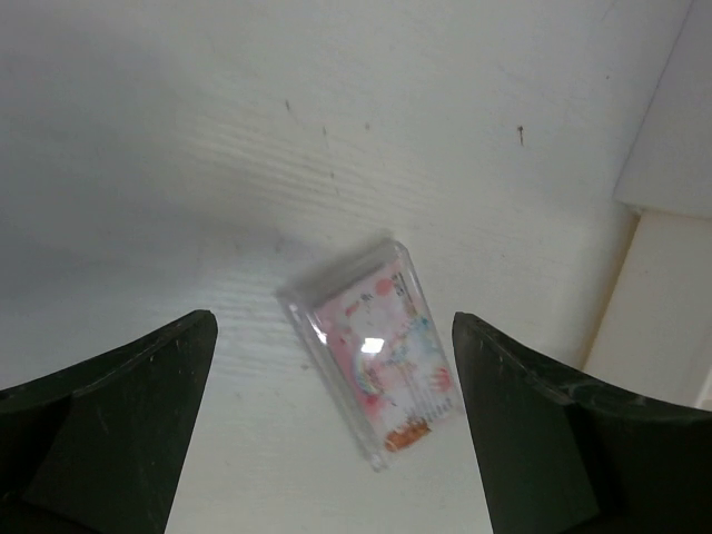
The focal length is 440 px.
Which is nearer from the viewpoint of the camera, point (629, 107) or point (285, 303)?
point (285, 303)

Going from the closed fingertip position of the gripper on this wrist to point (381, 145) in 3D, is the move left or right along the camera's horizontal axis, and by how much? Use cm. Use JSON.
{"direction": "right", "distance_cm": 2.1}

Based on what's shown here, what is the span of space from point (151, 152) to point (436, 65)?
0.427 feet

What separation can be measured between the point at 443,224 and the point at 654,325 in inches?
5.90

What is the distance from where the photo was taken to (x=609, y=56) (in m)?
0.238

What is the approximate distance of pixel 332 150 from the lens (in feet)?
0.628

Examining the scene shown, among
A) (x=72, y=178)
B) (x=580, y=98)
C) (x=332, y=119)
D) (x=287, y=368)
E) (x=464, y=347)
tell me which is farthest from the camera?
(x=580, y=98)

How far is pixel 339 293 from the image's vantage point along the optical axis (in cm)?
21.4

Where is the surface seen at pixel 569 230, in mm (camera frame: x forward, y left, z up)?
(264, -135, 25)

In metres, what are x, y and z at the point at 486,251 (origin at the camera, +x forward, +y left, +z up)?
(0.243, -0.077, 0.011)

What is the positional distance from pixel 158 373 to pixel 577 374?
0.096 meters

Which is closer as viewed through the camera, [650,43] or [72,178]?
[72,178]

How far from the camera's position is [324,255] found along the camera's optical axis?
0.671 feet

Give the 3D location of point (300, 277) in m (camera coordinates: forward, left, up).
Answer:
(0.203, 0.022, -0.003)

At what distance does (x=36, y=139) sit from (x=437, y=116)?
0.163 m

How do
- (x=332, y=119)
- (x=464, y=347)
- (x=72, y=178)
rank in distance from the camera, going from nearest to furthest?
(x=464, y=347) → (x=72, y=178) → (x=332, y=119)

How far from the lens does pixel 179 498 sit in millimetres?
212

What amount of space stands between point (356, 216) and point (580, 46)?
152mm

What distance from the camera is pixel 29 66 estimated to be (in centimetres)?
14.3

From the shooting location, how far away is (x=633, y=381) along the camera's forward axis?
0.872ft

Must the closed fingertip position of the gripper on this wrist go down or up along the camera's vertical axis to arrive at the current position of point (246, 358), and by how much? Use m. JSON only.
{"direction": "down", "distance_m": 0.024}

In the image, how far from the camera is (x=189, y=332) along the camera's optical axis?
0.127 meters

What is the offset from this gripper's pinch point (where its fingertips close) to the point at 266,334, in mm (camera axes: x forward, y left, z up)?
(55, 33, -13)

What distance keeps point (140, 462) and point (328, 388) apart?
0.135 m

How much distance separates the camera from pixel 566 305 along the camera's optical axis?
28.3 centimetres

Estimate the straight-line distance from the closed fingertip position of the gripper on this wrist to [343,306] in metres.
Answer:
0.067
